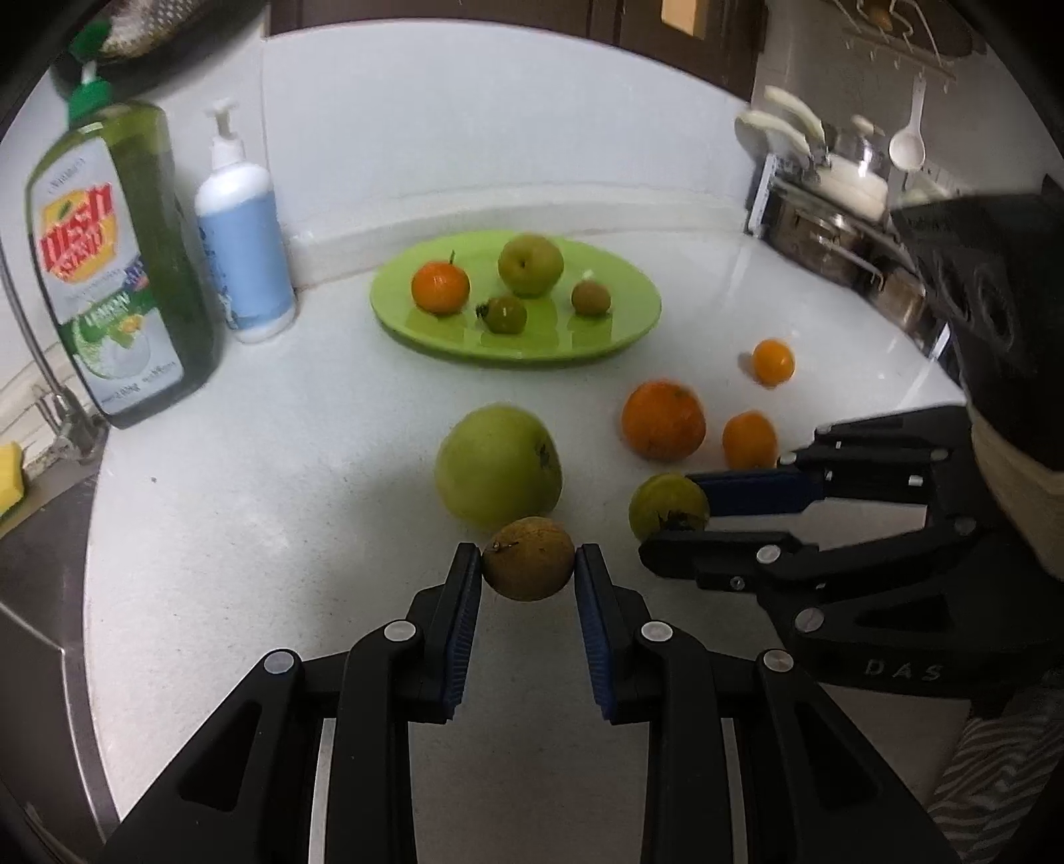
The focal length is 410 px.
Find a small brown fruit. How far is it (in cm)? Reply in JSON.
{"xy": [527, 559], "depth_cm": 11.1}
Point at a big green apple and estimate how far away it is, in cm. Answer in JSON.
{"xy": [499, 466], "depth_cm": 13.7}
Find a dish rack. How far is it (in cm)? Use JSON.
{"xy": [832, 220], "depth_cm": 42.5}
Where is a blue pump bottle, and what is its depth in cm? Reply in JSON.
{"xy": [245, 253], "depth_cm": 20.0}
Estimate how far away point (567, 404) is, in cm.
22.5
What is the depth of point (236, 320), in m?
0.230
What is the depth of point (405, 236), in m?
0.336
